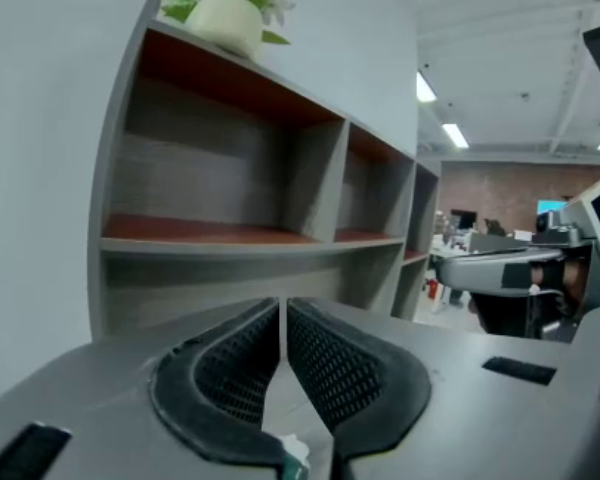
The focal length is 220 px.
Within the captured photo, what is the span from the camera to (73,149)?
0.190m

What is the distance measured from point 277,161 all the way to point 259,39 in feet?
0.756

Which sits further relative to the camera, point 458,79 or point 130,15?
point 458,79

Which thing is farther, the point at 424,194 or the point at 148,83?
the point at 424,194

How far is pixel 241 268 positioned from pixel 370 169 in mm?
461

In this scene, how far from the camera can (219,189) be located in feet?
1.131

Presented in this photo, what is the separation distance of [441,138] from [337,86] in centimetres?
441.9

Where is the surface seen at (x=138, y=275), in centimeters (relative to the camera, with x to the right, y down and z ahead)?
(-24.3, 6.5, 29.7)

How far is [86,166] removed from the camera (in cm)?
20.9

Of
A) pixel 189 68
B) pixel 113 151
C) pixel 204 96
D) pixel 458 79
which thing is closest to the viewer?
pixel 113 151

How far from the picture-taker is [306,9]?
343 millimetres

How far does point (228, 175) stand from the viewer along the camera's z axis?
349mm

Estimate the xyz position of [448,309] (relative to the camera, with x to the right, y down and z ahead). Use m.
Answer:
(1.798, 0.905, 2.541)

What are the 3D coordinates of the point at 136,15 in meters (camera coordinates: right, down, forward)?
(-0.238, -0.317, 0.168)

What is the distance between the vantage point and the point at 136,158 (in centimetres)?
24.8

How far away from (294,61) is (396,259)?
0.542 m

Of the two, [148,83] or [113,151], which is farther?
[148,83]

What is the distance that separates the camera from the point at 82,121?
0.186m

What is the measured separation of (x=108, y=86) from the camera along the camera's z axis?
0.625 ft

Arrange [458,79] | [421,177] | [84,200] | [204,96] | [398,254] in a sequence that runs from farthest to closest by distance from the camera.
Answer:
1. [458,79]
2. [421,177]
3. [398,254]
4. [204,96]
5. [84,200]

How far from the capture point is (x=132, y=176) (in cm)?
25.1

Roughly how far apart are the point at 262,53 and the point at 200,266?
40.8 cm

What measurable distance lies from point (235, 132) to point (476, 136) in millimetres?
4941
